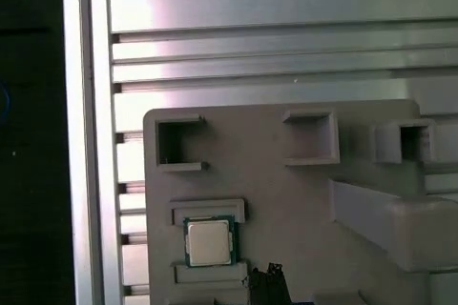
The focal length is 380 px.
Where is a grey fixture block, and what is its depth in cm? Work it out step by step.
Location: (419, 230)
Edges: (391, 258), (401, 197)
Span in the image = sqrt((401 - 391)^2 + (258 - 197)^2) = 62 px
Actual span ≈ 2.7 cm
Depth = focal length * actual span / span in the image = 380 * 2.7 / 62 = 16.5 cm
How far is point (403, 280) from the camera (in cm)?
29.3
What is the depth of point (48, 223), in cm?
112.5
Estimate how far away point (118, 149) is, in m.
0.30
